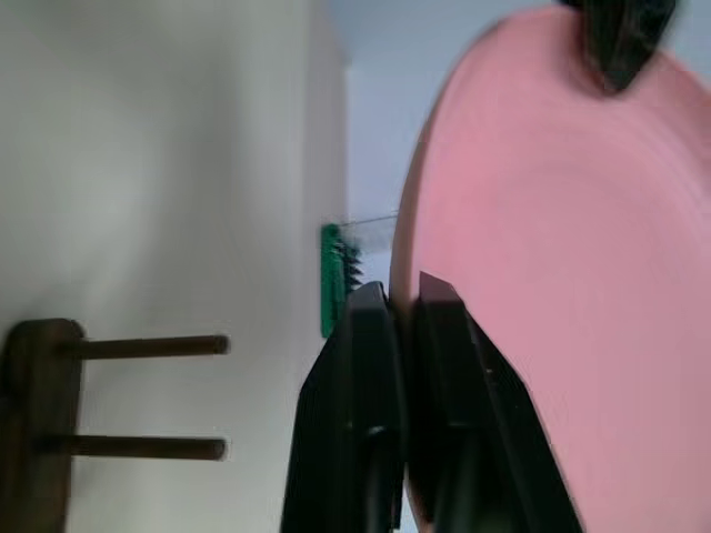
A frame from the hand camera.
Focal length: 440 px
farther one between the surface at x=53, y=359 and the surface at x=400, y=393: surface at x=53, y=359
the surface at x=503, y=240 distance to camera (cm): 13.3
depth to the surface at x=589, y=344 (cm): 14.3
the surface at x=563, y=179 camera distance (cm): 15.6
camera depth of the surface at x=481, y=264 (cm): 12.6
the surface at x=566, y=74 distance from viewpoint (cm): 15.0
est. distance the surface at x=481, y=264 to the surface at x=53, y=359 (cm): 18.3
